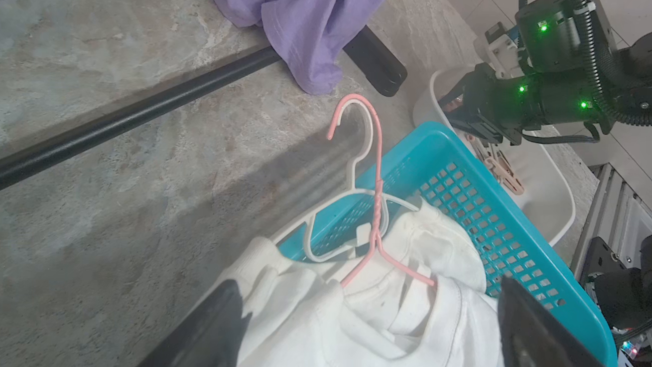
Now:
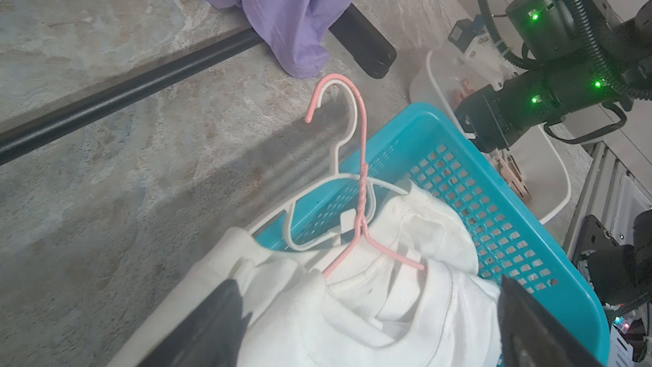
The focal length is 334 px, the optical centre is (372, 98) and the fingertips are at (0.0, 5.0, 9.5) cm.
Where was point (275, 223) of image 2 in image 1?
[296, 234]
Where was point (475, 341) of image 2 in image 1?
[484, 358]
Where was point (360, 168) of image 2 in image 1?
[375, 184]
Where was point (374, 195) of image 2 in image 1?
[387, 211]
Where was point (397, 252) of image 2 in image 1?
[409, 267]
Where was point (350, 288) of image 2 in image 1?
[365, 300]
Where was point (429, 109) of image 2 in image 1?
[440, 129]
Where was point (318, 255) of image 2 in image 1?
[334, 266]
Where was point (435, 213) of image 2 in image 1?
[444, 230]
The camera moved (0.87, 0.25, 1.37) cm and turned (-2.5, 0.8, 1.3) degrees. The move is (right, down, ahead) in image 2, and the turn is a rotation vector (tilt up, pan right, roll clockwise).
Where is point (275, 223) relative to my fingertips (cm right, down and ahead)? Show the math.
Same point in image 1: (296, 234)
Lens distortion: small
Without the rotation = (296, 234) rotated by (2.5, -0.8, -1.3) degrees = (295, 219)
Shift in x = 295 - 275 = 20 px
Pixels from centre = 295 - 372 = -77 px
Depth = (focal length × move right - pixels from centre × move ahead) / shift = (334 × 0.87 - (-77) × 1.37) / 20 = (290.58 - (-105.49)) / 20 = 396.07 / 20 = 19.8 cm
Right of the camera ≈ -5.7 cm
Down from the camera ≈ 6.9 cm
Offset = (right, down, depth) - fingertips = (-5.7, 6.9, 19.8) - (0.0, 5.0, 9.5) = (-5.7, 1.9, 10.3) cm
Between the fingers? no
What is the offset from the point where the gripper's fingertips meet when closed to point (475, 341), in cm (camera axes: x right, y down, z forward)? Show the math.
Same point in image 1: (484, 358)
Lens distortion: small
Without the rotation = (484, 358) rotated by (2.5, -0.8, -1.3) degrees = (481, 332)
Shift in y = 332 - 341 = -9 px, too small to triangulate
Depth ≈ 25.1 cm
Right of the camera ≈ 7.8 cm
Down from the camera ≈ 17.1 cm
Offset = (right, down, depth) - fingertips = (7.8, 17.1, 25.1) - (0.0, 5.0, 9.5) = (7.8, 12.1, 15.6) cm
Between the fingers? no
